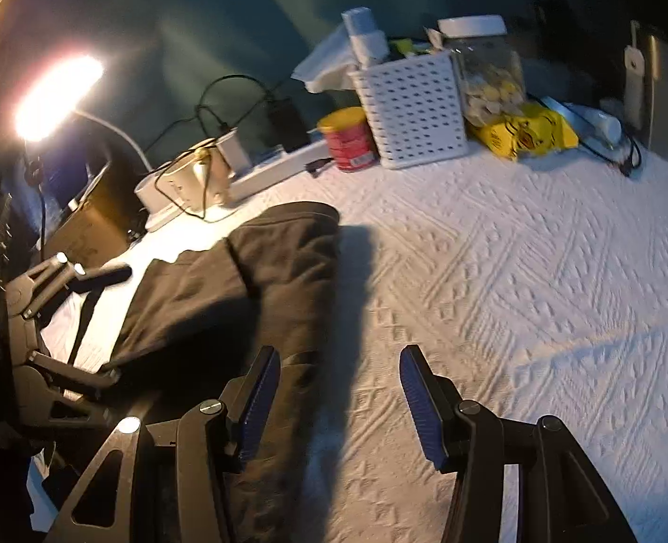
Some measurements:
As for the spot at <366, 297> and the spot at <524, 387>, the farther away is the spot at <366, 297>.
The z-distance from the camera to the spot at <327, 261> is 21.0 cm.
In this image, the spot at <379, 341> is behind the spot at <289, 502> by roughly 5.6 cm.
The spot at <254, 346> is at a depth of 18.3 cm.
From the viewpoint of this photo, the spot at <247, 416> is 7.5 cm away.
The straight-line distance between the spot at <289, 502> and the spot at <247, 416> is 9.3 cm.
